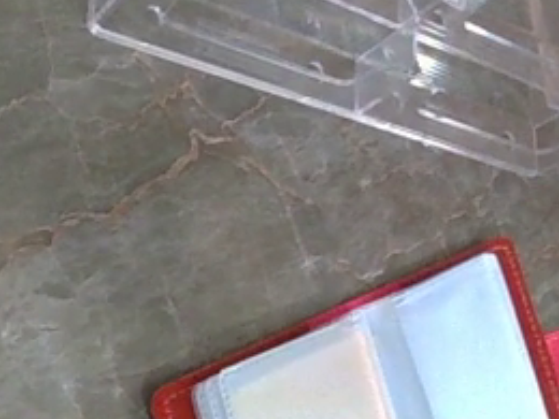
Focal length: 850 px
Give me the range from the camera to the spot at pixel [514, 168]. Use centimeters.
approx. 33.9 centimeters
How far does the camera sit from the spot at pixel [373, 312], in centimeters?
approx. 27.0 centimeters
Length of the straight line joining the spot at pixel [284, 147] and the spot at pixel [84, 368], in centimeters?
approx. 9.5 centimeters
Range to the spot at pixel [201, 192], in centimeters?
approx. 25.0 centimeters
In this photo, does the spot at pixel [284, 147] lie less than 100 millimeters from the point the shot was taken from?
nope
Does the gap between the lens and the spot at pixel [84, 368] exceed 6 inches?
yep
